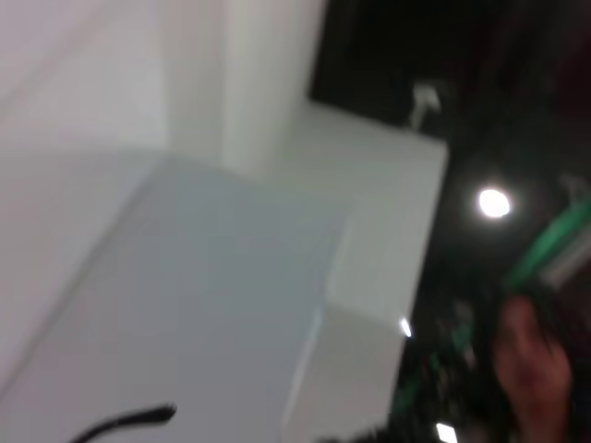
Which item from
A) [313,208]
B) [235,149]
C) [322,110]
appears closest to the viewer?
[313,208]

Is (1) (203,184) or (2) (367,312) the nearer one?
(1) (203,184)

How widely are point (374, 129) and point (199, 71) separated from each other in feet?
5.016

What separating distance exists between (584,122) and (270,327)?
2483 millimetres

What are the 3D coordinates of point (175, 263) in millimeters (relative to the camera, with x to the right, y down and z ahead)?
(-183, 63, 907)

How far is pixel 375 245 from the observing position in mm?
2036

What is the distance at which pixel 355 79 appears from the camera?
230.3 centimetres

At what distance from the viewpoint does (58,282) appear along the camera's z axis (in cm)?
76.9

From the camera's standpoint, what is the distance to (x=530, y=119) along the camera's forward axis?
107.06 inches

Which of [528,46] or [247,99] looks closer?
[247,99]

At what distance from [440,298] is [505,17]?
2417 millimetres

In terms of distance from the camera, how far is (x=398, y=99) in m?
2.385

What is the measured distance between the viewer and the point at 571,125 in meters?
2.781

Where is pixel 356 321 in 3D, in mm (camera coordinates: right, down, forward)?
(233, 337, 1946)

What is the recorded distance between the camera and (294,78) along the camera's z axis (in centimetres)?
169.0

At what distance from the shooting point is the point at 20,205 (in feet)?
2.023

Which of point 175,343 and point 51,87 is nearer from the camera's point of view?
point 51,87

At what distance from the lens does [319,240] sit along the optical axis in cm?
100.8

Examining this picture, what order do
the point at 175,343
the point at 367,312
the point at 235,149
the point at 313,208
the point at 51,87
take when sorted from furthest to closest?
the point at 367,312 > the point at 235,149 > the point at 313,208 > the point at 175,343 > the point at 51,87

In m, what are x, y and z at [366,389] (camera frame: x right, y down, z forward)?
(0.245, 0.528, 1.807)

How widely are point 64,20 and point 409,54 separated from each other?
1.885 metres

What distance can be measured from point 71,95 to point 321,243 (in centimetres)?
51.4

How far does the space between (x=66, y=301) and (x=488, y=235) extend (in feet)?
10.546
